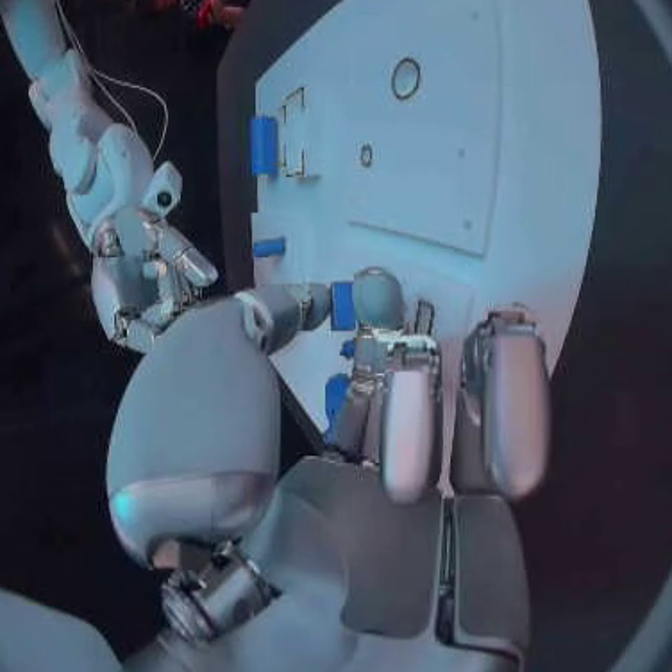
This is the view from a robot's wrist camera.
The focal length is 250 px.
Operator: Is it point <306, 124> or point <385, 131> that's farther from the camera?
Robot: point <306, 124>
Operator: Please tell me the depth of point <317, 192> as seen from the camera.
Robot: approx. 21.6 centimetres
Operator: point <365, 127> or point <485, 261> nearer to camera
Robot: point <485, 261>
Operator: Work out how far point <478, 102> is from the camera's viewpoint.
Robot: approx. 8.9 centimetres
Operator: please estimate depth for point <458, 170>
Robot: approx. 10.9 centimetres
